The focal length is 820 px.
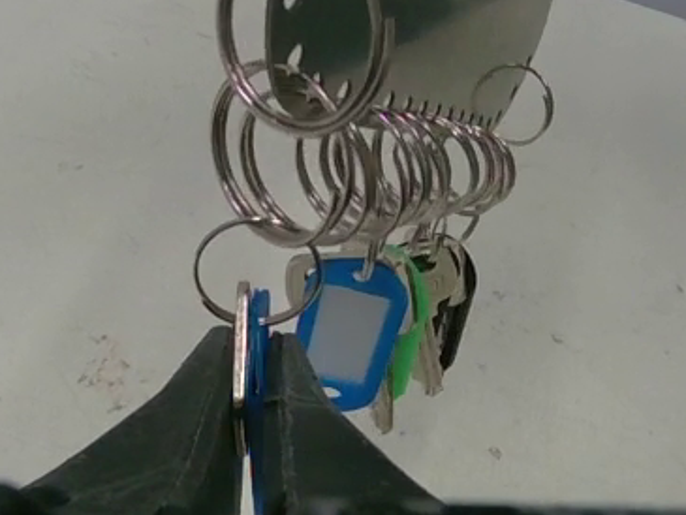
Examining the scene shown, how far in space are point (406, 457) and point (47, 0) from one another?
1.207 ft

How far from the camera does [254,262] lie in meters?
0.381

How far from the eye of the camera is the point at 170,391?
0.355ft

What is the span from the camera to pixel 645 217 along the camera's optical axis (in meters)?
0.475

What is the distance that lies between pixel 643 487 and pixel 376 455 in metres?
0.285

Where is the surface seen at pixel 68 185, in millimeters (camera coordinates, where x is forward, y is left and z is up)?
(391, 135, 36)

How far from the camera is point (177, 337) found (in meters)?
0.341

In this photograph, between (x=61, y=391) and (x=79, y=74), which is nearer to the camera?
(x=61, y=391)

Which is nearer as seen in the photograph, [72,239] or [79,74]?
[72,239]

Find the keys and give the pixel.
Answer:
[376,329]

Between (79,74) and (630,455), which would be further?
(79,74)

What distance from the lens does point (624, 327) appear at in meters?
0.405

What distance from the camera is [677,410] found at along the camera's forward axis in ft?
1.226

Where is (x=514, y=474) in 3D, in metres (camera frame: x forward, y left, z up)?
(0.330, -0.068, -0.086)

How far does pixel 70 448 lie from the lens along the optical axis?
0.294 m

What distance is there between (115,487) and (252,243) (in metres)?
0.315

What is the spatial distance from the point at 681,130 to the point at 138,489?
0.546 m

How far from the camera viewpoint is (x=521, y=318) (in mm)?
393
